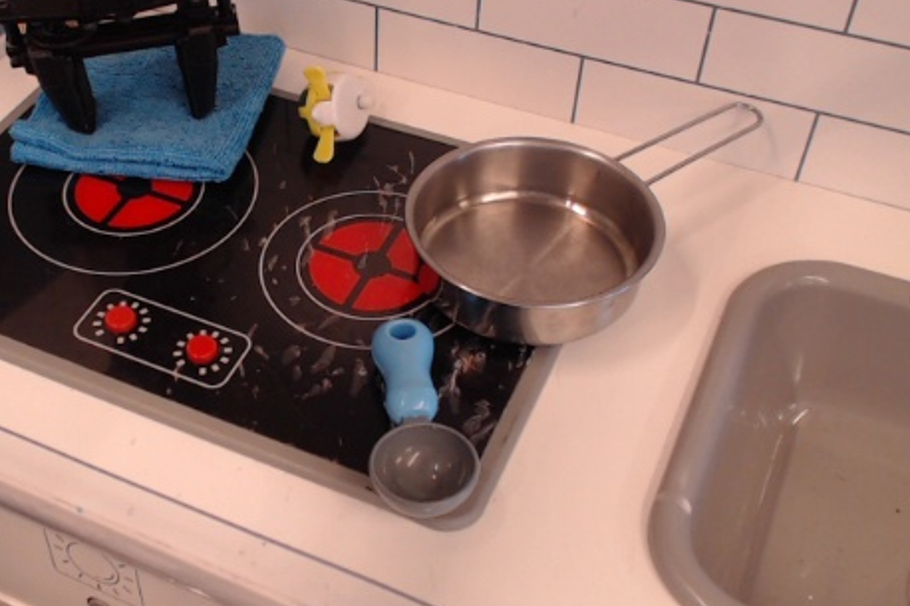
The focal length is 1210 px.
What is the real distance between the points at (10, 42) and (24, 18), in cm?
1.9
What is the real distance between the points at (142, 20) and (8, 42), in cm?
5.8
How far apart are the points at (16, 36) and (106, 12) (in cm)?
4.4
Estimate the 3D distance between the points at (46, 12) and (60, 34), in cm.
2.0
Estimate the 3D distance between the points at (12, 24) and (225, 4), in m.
0.09
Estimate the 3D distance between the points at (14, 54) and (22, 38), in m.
0.008
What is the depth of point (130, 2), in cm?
50.4
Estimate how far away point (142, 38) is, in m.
0.53
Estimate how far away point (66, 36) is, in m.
0.52
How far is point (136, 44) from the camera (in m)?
0.53
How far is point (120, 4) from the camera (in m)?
0.50
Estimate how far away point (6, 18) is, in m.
0.51
